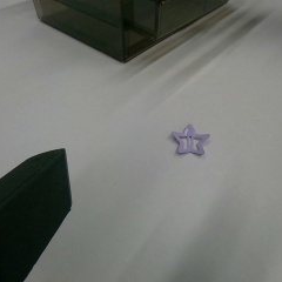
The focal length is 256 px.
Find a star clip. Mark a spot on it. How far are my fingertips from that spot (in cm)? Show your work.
Where the fingertips would meet: at (192, 157), depth ≈ 11.4 cm
Star clip: at (190, 142), depth ≈ 19.4 cm
Ahead = object depth - fingertip depth = 19.4 - 11.4 = 8.0 cm
Right of the fingertips ≈ 0.6 cm
Down from the fingertips ≈ -0.6 cm
Straight-line distance = sqrt(ahead^2 + right^2 + down^2) = sqrt(8.0^2 + 0.6^2 + (-0.6)^2) = 8.0 cm
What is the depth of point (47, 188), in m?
0.078
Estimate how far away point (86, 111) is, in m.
0.206
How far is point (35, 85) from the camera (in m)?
0.220
